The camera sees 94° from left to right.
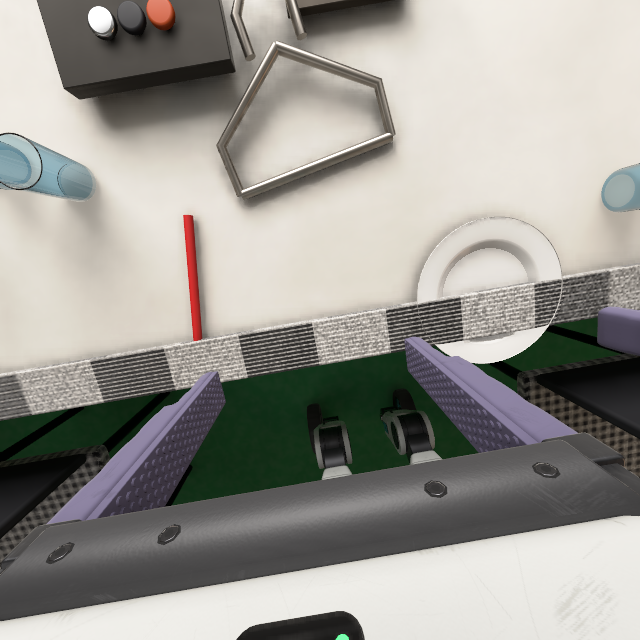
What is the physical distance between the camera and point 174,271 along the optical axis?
515 mm

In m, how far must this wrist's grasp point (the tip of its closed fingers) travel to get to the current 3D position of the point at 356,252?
0.356

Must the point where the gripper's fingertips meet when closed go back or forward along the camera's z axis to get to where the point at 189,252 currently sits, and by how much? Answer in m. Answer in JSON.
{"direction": "forward", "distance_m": 0.289}

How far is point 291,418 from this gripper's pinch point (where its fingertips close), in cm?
127.6

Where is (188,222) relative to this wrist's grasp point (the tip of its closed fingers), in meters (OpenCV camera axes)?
(-0.211, -0.195, 0.279)

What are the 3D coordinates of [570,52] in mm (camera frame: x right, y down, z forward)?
(396, -423, 467)

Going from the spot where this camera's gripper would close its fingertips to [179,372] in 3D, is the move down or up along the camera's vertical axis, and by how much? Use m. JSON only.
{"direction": "down", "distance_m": 0.060}

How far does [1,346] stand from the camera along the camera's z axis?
0.532 metres

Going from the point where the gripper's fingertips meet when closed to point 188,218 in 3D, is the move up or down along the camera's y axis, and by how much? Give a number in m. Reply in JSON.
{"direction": "up", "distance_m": 0.201}

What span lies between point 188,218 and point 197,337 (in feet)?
0.660

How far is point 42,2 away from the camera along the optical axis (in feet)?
1.296

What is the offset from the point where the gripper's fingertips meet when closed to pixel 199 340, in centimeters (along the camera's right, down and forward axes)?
(-21.0, 0.1, 32.0)

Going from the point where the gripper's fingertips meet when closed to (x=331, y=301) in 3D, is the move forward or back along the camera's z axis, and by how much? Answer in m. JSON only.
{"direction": "forward", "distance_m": 0.330}

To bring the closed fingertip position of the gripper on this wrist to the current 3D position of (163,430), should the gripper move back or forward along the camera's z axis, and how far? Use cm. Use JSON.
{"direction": "back", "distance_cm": 7.2}

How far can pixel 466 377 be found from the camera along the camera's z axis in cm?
13.2

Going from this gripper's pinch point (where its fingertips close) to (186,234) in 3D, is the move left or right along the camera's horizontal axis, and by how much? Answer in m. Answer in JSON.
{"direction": "left", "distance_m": 0.216}

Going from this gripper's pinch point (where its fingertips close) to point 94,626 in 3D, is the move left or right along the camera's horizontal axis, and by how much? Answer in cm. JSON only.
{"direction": "left", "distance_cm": 3.2}

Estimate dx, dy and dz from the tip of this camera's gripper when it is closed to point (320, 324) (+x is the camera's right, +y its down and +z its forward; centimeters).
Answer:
(0.5, -2.7, 31.9)
